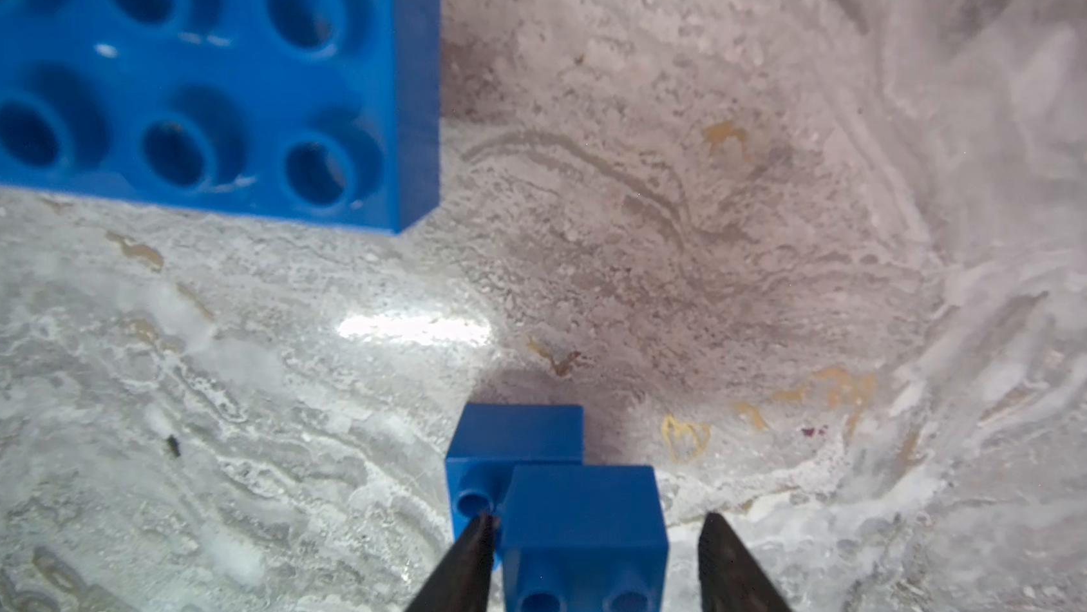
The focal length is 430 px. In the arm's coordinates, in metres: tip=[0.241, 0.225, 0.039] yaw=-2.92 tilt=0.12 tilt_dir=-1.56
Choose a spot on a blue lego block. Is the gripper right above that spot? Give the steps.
Blue lego block: pixel (583, 533)
Going straight down, the gripper lands at: (593, 540)
Offset right in the image ≈ -0.003 m
Offset up in the image ≈ 0.015 m
Image right, in the arm's axes = (cos(yaw), sin(yaw)) = (cos(-2.92), sin(-2.92)) = (-0.976, -0.220)
Image up, in the arm's axes = (-sin(yaw), cos(yaw)) = (0.220, -0.976)
Move = offset right · image right + offset up · image up = -0.003 · (-0.976, -0.220) + 0.015 · (0.220, -0.976) = (0.006, -0.014) m
New position = tip + move = (0.241, 0.225) + (0.006, -0.014) = (0.247, 0.211) m
Length of the move = √(0.006² + (-0.014)²) = 0.015 m
Lined up (within 0.02 m)? 0.015 < 0.02, so yes
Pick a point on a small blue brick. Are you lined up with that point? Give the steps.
Small blue brick: pixel (506, 437)
Going straight down, the gripper lands at: (593, 540)
Offset right in the image ≈ -0.020 m
Offset up in the image ≈ 0.014 m
Image right, in the arm's axes = (cos(yaw), sin(yaw)) = (cos(-2.92), sin(-2.92)) = (-0.976, -0.220)
Image up, in the arm's axes = (-sin(yaw), cos(yaw)) = (0.220, -0.976)
Move = offset right · image right + offset up · image up = -0.020 · (-0.976, -0.220) + 0.014 · (0.220, -0.976) = (0.023, -0.009) m
New position = tip + move = (0.241, 0.225) + (0.023, -0.009) = (0.264, 0.216) m
Length of the move = √(0.023² + (-0.009)²) = 0.025 m
Lined up (within 0.02 m)? 0.025 ≥ 0.02, so no
